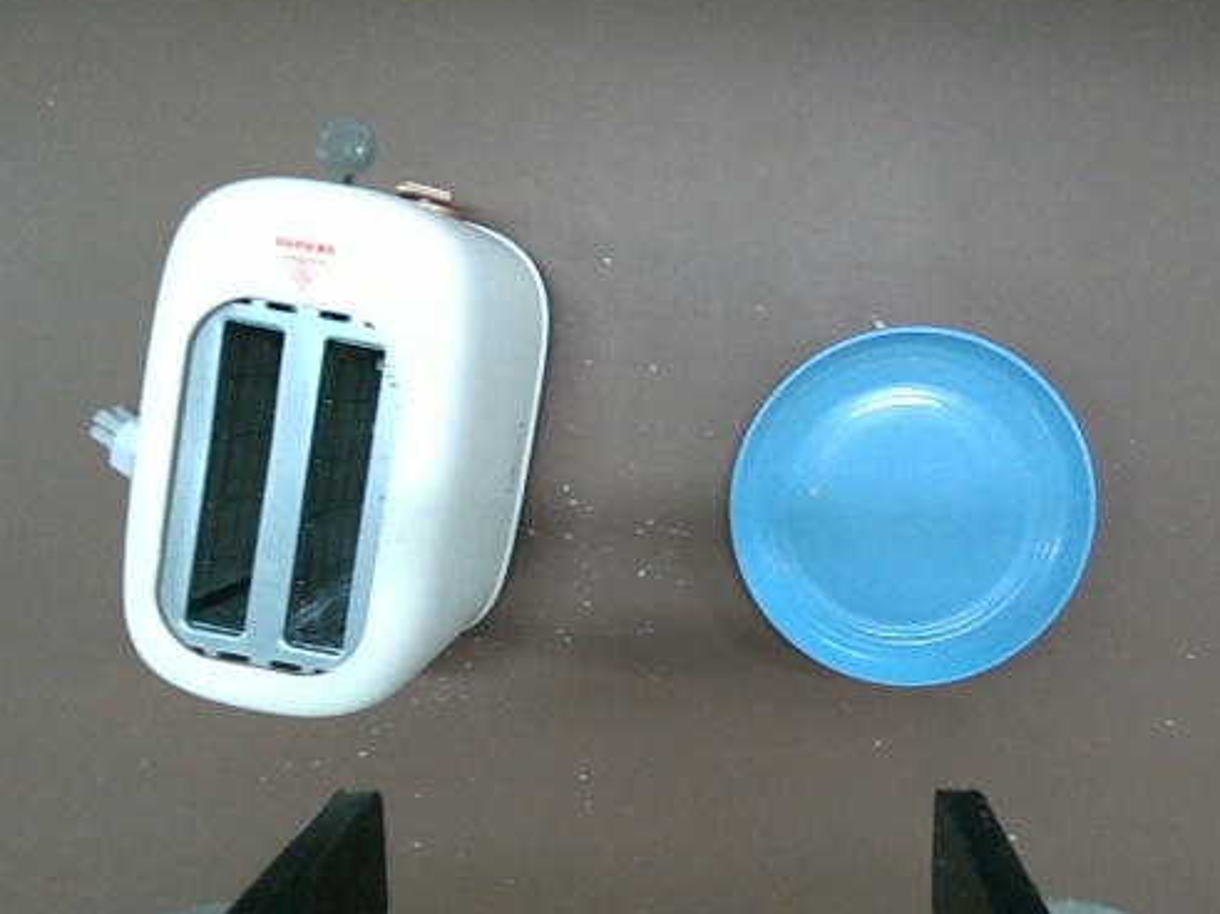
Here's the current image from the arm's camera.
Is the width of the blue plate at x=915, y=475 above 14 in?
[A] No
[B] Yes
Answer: A
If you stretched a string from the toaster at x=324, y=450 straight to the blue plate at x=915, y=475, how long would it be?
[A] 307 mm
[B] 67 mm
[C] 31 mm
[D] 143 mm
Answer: A
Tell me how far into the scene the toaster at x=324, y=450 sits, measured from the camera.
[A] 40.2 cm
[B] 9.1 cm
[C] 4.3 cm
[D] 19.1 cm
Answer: A
